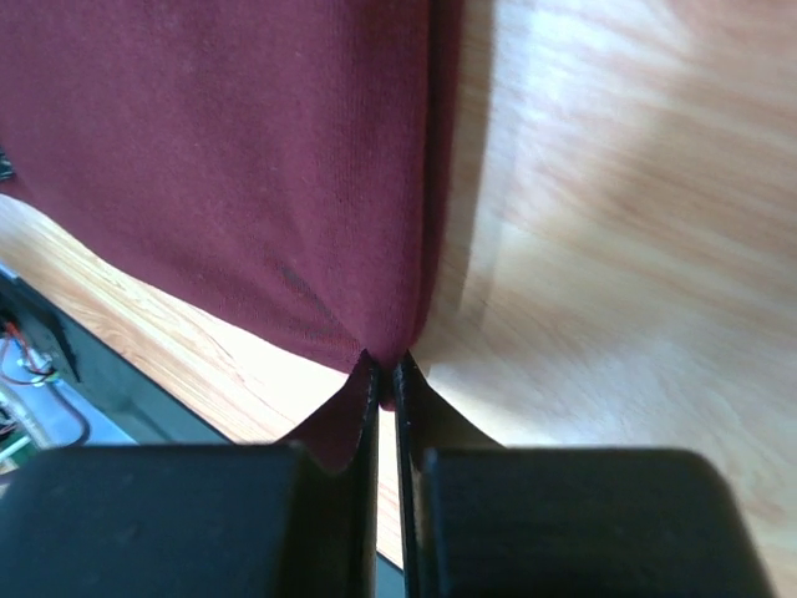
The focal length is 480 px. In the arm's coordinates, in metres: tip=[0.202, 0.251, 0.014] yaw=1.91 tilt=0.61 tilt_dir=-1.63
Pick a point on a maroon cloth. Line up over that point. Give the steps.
Maroon cloth: pixel (244, 152)
Going straight down, the gripper lands at: (391, 361)
Offset right in the picture: about -0.046 m
Offset up in the picture: about 0.058 m
Picture right, in the arm's axes = (cos(yaw), sin(yaw)) = (cos(1.91), sin(1.91)) = (-0.333, 0.943)
Picture up, in the arm's axes = (-sin(yaw), cos(yaw)) = (-0.943, -0.333)
Move = offset right * picture right + offset up * picture up = -0.046 * (-0.333, 0.943) + 0.058 * (-0.943, -0.333) = (-0.039, -0.063) m
Target = tip + move = (0.202, 0.251) + (-0.039, -0.063) = (0.163, 0.188) m
Distance to move = sqrt((-0.039)^2 + (-0.063)^2) = 0.074 m
Lined up before the move (within 0.02 m)? 0.074 >= 0.02, so no
